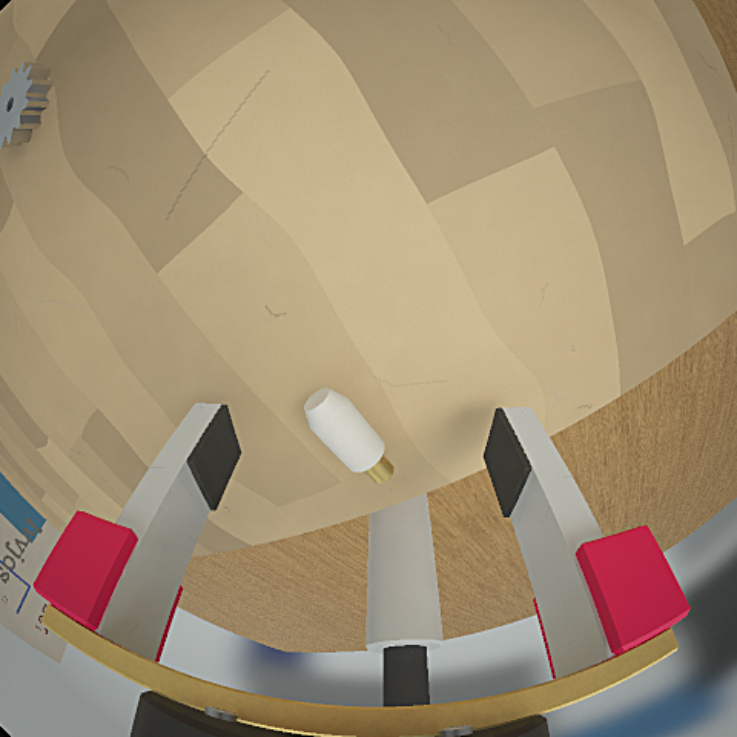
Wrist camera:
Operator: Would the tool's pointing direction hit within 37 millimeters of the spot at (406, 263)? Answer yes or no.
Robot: no
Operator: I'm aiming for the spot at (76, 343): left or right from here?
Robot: left
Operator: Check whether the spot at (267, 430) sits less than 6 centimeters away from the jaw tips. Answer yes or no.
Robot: yes
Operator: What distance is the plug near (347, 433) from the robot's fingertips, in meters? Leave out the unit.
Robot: 0.005
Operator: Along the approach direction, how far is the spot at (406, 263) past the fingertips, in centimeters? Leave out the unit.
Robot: 1.1
